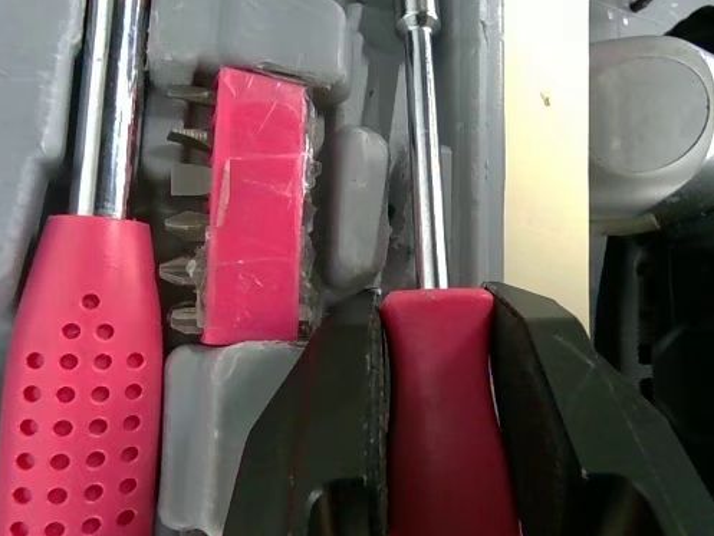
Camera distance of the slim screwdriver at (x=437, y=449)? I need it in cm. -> 8.1 cm.
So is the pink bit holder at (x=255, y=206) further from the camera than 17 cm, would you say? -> No.
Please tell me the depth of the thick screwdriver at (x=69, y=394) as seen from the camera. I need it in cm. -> 8.4 cm.
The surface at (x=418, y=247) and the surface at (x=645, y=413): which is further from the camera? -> The surface at (x=418, y=247).
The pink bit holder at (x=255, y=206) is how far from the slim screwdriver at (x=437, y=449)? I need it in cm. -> 4.7 cm.
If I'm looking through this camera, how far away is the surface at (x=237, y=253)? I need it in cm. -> 9.0 cm.
